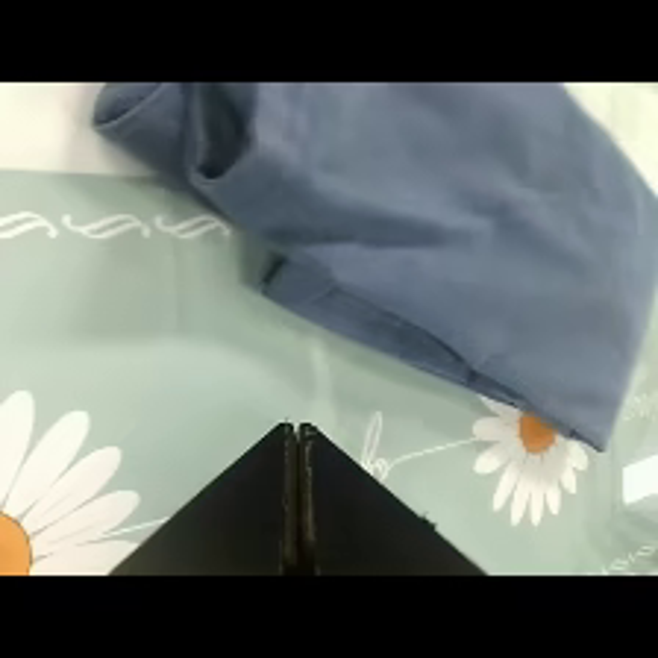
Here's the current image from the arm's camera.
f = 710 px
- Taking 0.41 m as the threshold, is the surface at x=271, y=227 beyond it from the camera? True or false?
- false
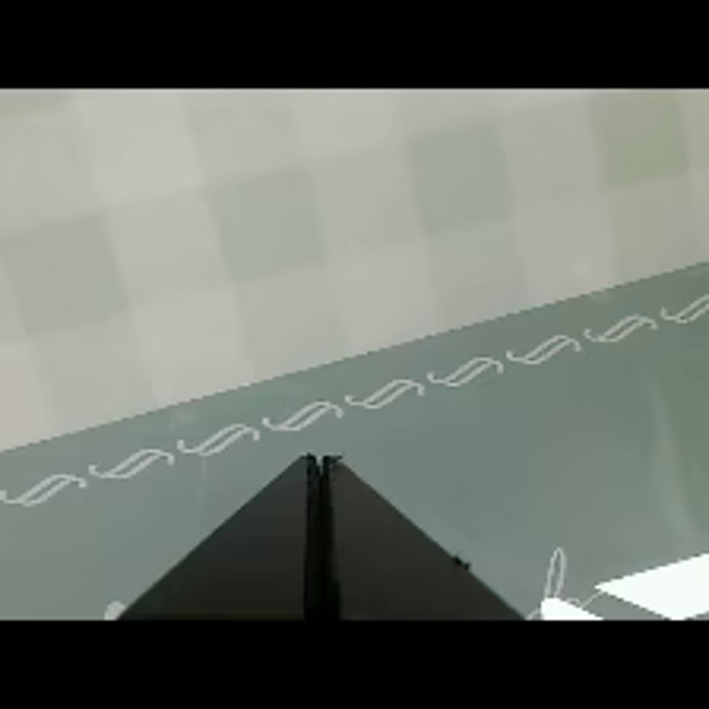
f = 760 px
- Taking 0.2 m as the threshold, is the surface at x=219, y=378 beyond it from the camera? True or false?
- true
